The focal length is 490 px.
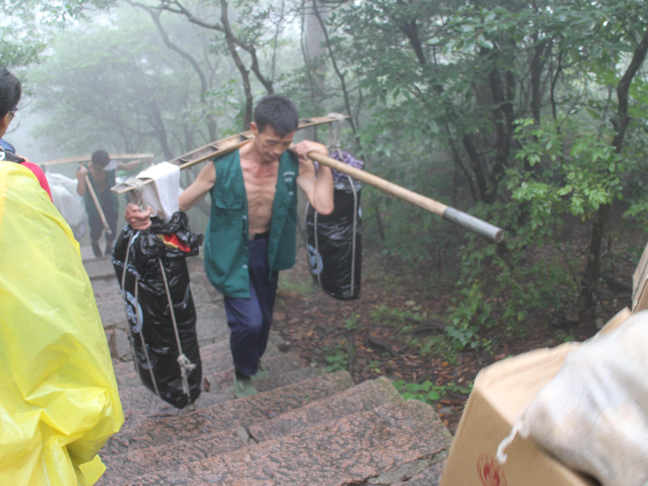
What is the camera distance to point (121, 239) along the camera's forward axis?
251cm

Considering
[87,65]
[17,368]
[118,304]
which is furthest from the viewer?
[87,65]

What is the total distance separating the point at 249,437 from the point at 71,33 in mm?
9130

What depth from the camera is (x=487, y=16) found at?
10.4 ft

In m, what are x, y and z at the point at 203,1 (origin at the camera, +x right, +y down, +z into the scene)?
(-1.41, -2.80, 5.72)

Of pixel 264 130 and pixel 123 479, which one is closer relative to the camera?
pixel 123 479

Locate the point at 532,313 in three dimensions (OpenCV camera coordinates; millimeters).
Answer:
(1677, 568, 3977)

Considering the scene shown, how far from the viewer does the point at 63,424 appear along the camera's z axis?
117cm

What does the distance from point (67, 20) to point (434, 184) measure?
412 centimetres

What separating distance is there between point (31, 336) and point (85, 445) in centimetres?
36

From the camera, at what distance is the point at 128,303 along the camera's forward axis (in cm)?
249

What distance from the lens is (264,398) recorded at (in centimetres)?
297

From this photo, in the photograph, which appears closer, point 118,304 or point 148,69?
point 118,304

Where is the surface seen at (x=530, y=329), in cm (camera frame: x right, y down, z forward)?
(161, 67, 386)

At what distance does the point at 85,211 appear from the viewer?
299 inches

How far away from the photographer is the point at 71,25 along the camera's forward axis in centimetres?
482

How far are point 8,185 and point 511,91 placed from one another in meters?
4.34

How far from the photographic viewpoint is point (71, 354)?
120cm

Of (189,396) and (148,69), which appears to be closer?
(189,396)

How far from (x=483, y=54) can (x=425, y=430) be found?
3274mm

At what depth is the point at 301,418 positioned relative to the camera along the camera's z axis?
2.61 meters

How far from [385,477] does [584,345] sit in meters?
1.26

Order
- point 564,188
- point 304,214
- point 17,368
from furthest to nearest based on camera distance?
point 304,214
point 564,188
point 17,368
